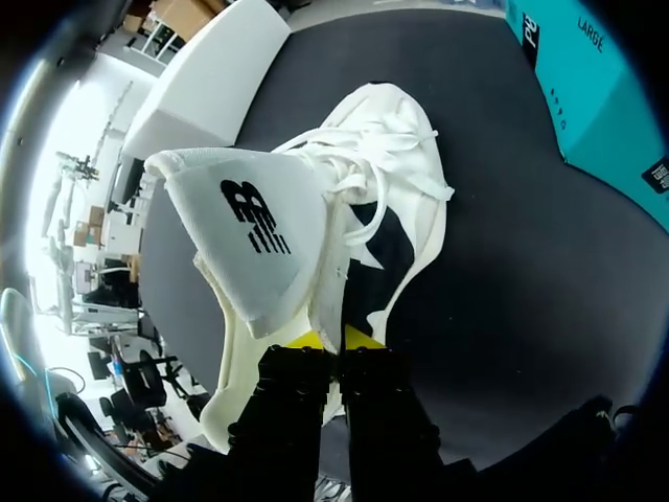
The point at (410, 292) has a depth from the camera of 163 millimeters.
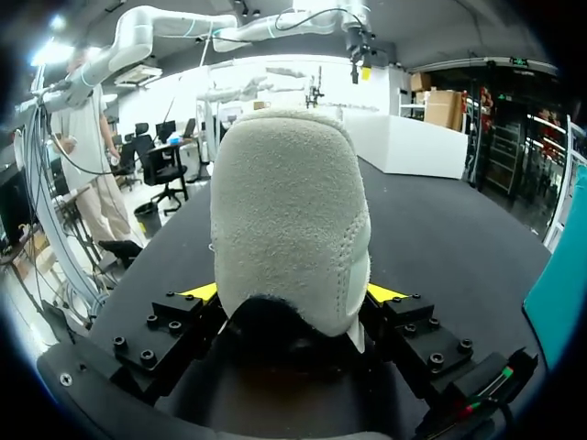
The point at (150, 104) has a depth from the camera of 3399 millimeters.
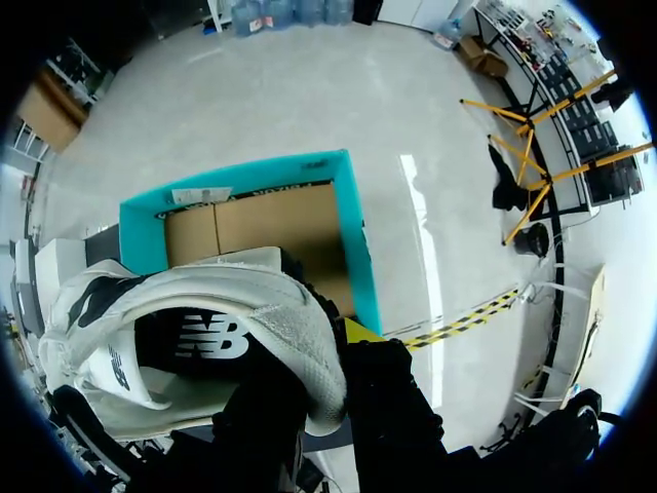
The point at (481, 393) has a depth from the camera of 1272 millimeters.
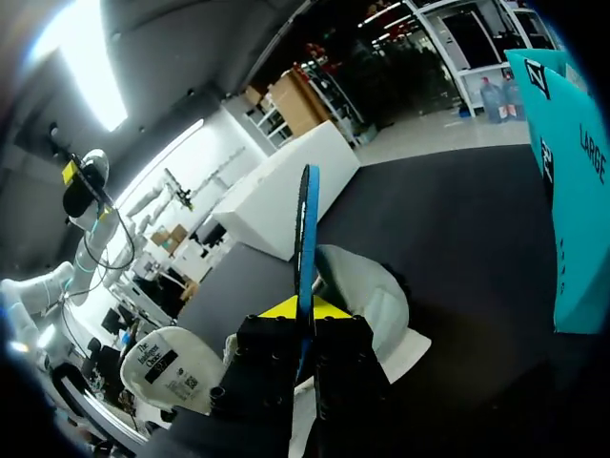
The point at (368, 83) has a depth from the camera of 2932 millimeters.
